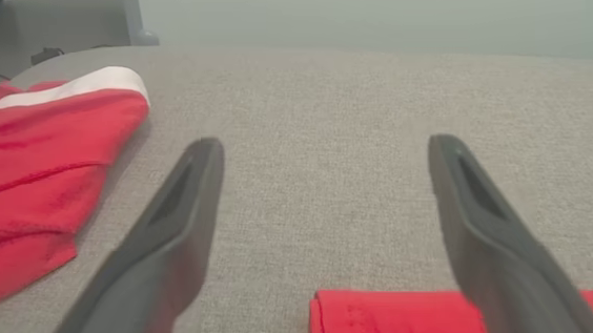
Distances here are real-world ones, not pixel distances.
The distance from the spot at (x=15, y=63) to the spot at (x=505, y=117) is 136.6 centimeters.
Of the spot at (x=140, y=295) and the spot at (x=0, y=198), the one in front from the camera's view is the spot at (x=140, y=295).
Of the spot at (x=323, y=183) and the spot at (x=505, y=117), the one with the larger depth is the spot at (x=505, y=117).
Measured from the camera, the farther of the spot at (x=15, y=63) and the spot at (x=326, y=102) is the spot at (x=15, y=63).
